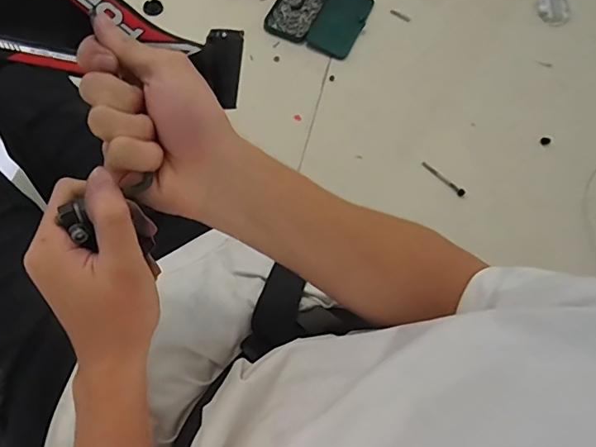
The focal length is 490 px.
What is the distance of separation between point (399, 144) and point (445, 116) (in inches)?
5.80

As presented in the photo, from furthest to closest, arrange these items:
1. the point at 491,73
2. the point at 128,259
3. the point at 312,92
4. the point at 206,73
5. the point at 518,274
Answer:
the point at 491,73 > the point at 312,92 > the point at 206,73 > the point at 518,274 > the point at 128,259

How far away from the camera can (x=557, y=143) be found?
1341 millimetres

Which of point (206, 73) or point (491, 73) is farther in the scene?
point (491, 73)

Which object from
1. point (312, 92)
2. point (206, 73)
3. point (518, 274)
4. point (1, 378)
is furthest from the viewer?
point (312, 92)

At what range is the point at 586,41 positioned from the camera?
1.483 metres

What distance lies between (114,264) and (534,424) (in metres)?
0.209

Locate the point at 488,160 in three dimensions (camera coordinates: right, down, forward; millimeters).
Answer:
(431, -152, 1285)

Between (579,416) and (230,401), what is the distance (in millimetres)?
174

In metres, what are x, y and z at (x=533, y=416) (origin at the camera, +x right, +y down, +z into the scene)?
(0.101, 0.085, 0.249)

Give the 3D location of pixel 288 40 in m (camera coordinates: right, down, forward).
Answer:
(-0.036, -0.488, 1.315)

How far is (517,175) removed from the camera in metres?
1.287

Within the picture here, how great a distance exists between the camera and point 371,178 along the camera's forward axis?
122.2 centimetres

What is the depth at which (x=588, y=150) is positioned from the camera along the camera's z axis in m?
1.335

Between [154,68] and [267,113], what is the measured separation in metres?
1.005

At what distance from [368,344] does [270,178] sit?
0.135m

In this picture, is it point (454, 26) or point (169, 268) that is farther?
point (454, 26)

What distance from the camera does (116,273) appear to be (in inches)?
10.02

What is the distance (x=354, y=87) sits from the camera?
1273 mm

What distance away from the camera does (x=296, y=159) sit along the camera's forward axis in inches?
48.17

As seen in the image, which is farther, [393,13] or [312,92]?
[393,13]

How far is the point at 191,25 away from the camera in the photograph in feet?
4.283

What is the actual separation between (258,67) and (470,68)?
54.8cm
